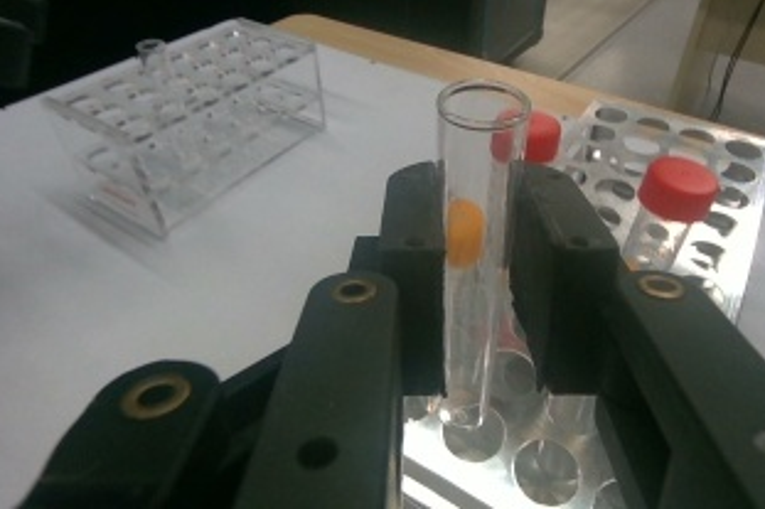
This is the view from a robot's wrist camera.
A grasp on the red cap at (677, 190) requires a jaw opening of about 19 millimeters.
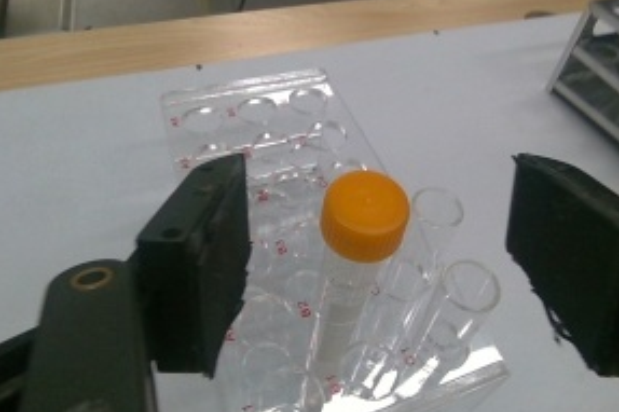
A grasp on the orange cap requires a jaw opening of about 19 millimeters.
